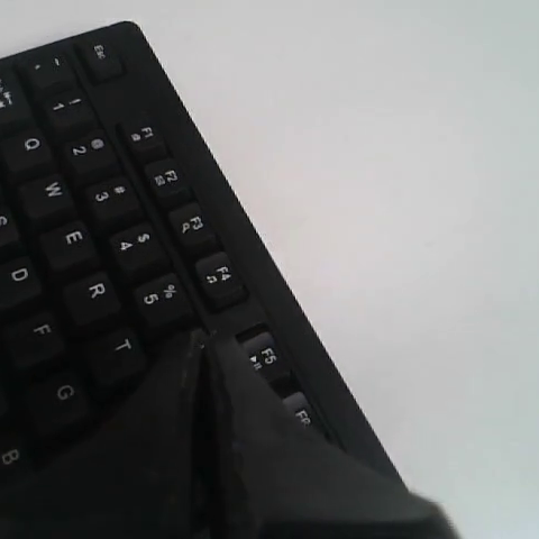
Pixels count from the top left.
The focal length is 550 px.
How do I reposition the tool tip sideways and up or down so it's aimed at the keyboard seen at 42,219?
Needs 50 millimeters to the left and 19 millimeters up to point at the keyboard seen at 42,219.

